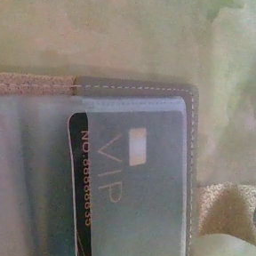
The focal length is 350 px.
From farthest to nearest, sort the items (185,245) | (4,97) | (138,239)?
1. (185,245)
2. (138,239)
3. (4,97)

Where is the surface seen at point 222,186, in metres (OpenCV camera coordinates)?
(0.042, 0.026, 0.159)

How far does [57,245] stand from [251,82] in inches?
5.03

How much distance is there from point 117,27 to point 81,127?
0.043 meters

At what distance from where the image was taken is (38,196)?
0.082 metres

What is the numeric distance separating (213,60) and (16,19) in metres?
0.090

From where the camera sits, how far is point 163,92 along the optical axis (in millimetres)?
130

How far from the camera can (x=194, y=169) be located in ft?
0.461

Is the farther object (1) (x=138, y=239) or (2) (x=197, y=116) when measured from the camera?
(2) (x=197, y=116)

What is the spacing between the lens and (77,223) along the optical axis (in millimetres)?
86

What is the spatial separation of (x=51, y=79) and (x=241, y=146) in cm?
10.8

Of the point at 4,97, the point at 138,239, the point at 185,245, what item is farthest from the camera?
the point at 185,245

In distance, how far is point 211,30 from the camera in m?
0.150

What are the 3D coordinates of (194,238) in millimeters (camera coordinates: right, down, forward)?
(27, 46, 145)

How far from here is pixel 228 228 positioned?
0.155 m

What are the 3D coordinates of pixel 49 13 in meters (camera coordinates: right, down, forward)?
(-0.021, -0.031, 0.096)

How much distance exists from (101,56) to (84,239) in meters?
0.055

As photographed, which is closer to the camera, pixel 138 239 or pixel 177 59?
pixel 138 239

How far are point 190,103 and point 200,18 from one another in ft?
0.112

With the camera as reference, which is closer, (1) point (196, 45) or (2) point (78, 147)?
(2) point (78, 147)

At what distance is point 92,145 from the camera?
90 millimetres

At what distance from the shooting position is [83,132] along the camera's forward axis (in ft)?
0.283

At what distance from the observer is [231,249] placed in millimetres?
169
